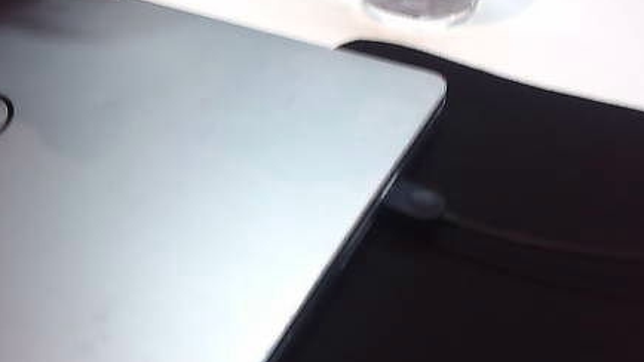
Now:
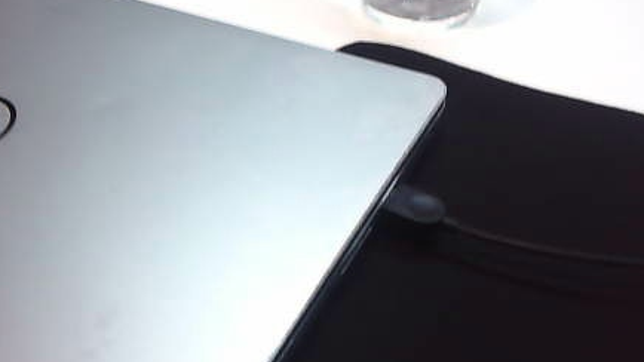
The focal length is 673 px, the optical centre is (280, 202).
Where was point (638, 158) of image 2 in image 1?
[640, 154]
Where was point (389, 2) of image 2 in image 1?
[389, 0]
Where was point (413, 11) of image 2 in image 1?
[413, 9]
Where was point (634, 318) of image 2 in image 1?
[636, 314]
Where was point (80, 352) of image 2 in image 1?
[77, 347]
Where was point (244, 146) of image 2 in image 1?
[243, 142]
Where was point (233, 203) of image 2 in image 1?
[232, 199]
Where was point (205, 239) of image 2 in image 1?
[203, 234]
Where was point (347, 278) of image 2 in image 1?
[347, 274]
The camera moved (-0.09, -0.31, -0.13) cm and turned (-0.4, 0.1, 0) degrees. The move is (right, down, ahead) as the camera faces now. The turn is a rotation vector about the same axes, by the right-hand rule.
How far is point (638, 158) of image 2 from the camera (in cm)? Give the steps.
Same point in image 1: (640, 154)
Lens distortion: small
Corrected for the turn = (640, 154) rotated by (0.4, -0.1, 0) degrees = (639, 149)
Shift in y = 149 − 158 = -9 px, too small to triangulate
Depth ≈ 27.1 cm
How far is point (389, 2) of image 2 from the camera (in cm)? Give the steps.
Same point in image 1: (389, 0)
Lens distortion: small
Corrected for the turn = (389, 0) rotated by (0.4, -0.1, 0) degrees = (388, -5)
Shift in y = -5 − 2 = -7 px, too small to triangulate
Depth ≈ 35.0 cm
